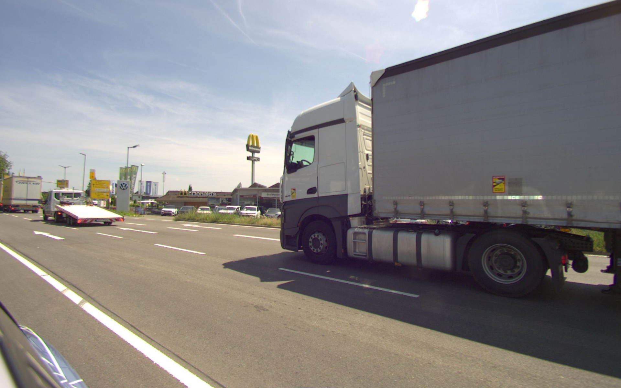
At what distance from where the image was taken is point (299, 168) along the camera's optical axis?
7.73 m

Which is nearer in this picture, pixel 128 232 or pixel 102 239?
pixel 102 239

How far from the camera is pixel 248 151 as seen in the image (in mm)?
55009

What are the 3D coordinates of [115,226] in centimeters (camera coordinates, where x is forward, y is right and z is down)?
(1851, -1092, 190)

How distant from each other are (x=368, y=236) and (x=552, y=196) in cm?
302

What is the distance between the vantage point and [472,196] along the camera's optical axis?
203 inches

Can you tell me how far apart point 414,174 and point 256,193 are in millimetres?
32234

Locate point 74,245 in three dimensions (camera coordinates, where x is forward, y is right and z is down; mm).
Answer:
(10079, -7234, 1607)

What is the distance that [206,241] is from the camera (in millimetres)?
11511

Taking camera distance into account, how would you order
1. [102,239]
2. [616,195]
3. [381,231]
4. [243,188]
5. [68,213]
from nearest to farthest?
[616,195]
[381,231]
[102,239]
[68,213]
[243,188]

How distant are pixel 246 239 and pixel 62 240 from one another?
6.45 meters

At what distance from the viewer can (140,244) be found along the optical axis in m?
10.5

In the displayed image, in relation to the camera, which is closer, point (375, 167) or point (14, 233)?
point (375, 167)

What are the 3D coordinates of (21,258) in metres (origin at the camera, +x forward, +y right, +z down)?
(7.76, -6.84, 1.54)

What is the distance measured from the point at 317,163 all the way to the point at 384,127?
1.91m

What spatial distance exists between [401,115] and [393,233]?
215 centimetres

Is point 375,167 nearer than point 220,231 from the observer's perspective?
Yes

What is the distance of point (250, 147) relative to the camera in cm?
5533

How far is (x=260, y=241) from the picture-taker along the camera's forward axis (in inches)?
454

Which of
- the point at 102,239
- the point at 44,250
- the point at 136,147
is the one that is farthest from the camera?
the point at 136,147

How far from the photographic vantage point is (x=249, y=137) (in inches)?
2183

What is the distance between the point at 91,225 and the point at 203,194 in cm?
3914

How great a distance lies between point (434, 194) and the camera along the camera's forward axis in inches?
219
